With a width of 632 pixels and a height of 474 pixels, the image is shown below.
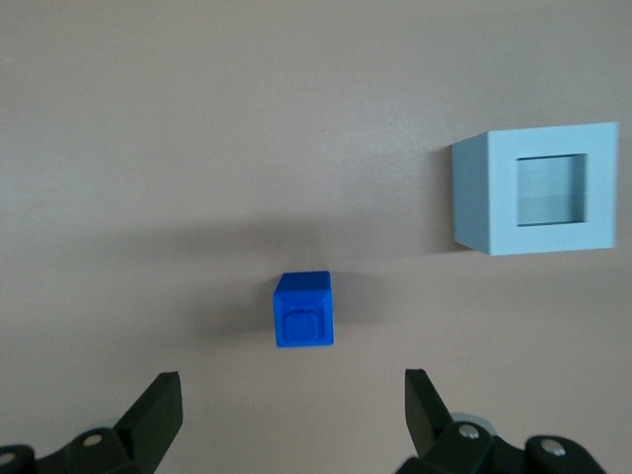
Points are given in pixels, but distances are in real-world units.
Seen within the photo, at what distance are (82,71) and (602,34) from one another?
0.459m

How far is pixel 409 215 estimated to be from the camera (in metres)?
0.348

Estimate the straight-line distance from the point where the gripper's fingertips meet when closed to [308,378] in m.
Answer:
0.226

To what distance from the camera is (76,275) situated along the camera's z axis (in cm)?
35.5

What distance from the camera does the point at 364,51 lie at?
0.333m

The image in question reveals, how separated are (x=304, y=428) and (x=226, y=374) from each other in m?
0.093

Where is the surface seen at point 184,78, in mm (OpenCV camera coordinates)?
(-121, -141, 335)

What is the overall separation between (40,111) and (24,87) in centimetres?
2.4

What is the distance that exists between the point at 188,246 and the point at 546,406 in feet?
1.239

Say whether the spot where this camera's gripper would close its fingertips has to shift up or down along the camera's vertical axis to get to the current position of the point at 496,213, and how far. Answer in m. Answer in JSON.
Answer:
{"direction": "up", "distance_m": 0.070}

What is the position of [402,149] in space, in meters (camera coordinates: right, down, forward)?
(0.074, -0.079, 0.342)

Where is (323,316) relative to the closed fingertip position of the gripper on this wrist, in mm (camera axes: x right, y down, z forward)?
(12, 8, 141)

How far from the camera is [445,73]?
0.334 m

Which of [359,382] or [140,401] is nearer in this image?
[140,401]

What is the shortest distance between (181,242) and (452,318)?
26.4cm

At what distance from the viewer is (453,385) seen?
0.366m

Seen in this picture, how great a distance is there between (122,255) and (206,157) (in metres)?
0.121

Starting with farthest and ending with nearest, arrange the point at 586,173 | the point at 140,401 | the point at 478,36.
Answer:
the point at 478,36
the point at 586,173
the point at 140,401

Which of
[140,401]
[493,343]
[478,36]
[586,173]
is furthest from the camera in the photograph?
[493,343]

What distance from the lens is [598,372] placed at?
14.32 inches

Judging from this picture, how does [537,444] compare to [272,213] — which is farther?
[272,213]

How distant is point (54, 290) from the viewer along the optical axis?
35.7 cm

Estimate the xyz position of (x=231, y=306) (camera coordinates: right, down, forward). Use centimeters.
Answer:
(-8.4, 6.5, 35.8)

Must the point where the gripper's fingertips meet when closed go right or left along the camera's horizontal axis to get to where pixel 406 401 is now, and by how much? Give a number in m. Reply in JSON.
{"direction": "right", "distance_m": 0.040}

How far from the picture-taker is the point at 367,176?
13.56 inches

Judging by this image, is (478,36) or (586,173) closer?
(586,173)

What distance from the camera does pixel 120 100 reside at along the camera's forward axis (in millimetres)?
337
